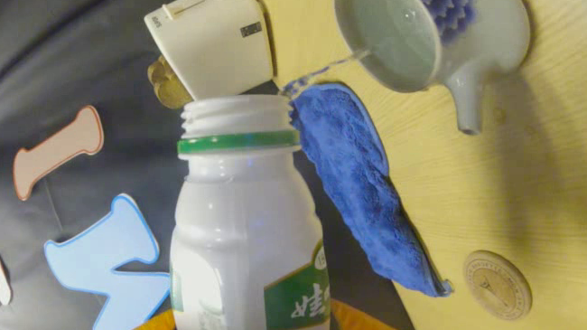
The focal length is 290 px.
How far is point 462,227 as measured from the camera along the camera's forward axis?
0.26 metres

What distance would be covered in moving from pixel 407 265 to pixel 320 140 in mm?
254

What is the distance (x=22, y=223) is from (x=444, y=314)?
104.5 centimetres

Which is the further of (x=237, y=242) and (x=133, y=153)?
(x=133, y=153)

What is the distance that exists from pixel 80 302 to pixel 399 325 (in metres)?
0.77

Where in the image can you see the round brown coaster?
(497,285)

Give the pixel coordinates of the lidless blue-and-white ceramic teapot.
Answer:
(484, 30)

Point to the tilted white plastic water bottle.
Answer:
(249, 274)

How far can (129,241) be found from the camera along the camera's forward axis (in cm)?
52.7

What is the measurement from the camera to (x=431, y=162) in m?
0.27

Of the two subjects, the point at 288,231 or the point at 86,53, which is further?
the point at 86,53

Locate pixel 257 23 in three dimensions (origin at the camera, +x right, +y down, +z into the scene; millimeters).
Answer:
(-51, -271, 429)

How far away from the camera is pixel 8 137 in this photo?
22.67 inches

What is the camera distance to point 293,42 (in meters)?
0.42

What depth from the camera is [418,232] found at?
365 mm

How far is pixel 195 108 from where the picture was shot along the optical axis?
0.279 ft

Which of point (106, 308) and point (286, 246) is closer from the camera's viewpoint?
point (286, 246)

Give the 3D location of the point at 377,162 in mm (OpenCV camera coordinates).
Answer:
(109, -5, 359)

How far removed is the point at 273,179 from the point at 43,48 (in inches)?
34.06

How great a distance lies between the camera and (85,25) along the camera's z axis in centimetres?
52.9
